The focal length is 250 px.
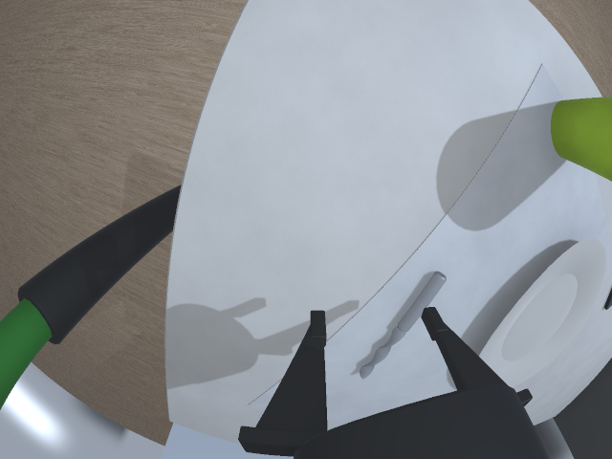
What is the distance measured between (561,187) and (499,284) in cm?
9.7

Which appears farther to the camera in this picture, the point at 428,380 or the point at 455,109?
the point at 428,380

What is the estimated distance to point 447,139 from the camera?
122mm

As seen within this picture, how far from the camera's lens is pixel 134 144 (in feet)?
2.93

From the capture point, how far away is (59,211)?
1.01 meters

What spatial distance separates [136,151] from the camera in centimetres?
90.6

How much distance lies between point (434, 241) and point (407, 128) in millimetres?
71

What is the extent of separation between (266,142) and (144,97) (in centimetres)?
108.4

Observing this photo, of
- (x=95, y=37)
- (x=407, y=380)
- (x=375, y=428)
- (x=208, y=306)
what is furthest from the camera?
(x=95, y=37)

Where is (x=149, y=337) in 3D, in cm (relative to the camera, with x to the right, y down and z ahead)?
(-103.0, 70.9, 134.5)

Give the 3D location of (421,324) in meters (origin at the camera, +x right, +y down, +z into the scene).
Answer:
(0.089, 0.073, 0.172)

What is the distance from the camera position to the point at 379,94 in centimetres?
11.4

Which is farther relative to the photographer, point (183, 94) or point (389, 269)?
point (183, 94)

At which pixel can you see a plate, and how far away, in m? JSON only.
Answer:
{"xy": [548, 314], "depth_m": 0.172}

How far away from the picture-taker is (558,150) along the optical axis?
4.39 inches

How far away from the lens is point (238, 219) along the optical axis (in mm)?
142

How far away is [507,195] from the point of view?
0.13 metres

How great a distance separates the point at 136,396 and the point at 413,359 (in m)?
2.87
